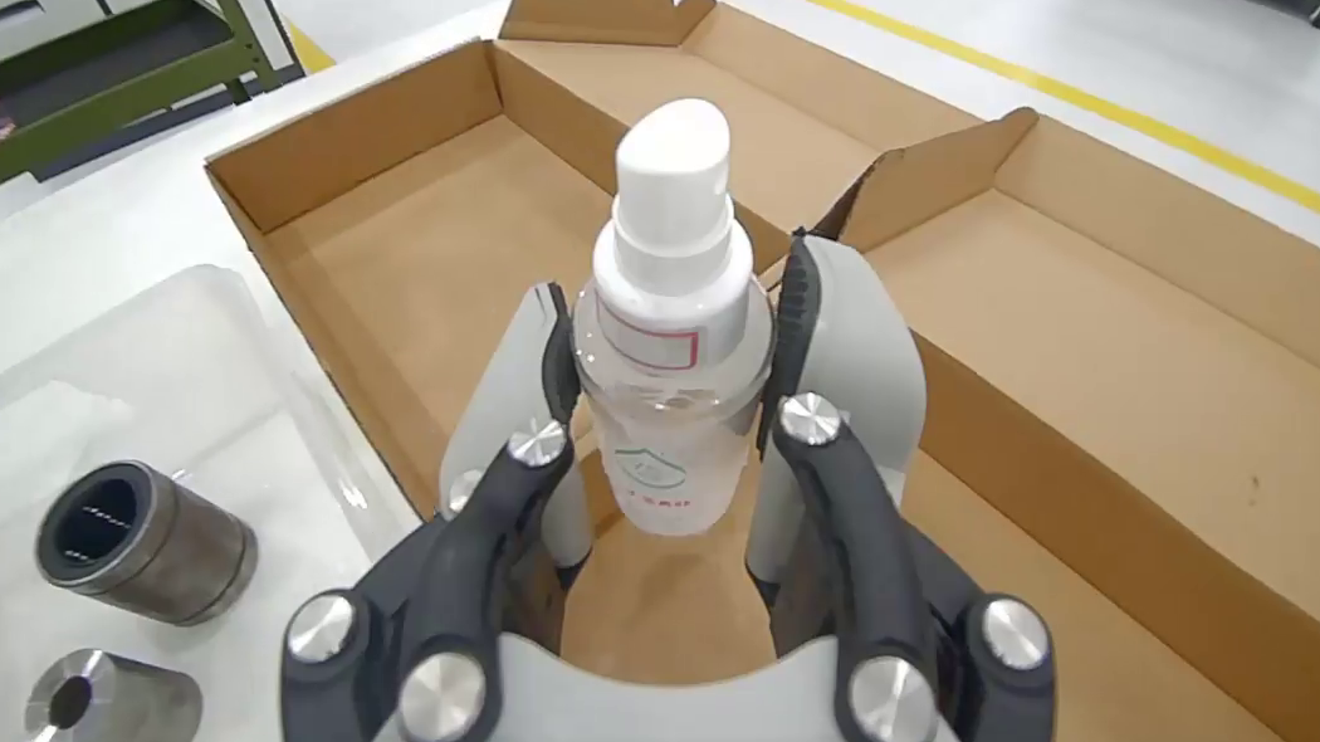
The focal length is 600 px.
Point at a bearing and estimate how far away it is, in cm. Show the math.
Location: (146, 541)
Opposite edges: (124, 608), (172, 478)
Size in the image = √((172 − 124)² + (608 − 478)²) = 139 px
Actual size ≈ 5.4 cm
Distance = focal length × actual size / size in the image = 600 × 5.4 / 139 = 23.3 cm
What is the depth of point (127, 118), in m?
0.856
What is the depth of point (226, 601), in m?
0.260
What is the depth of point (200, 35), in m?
0.972
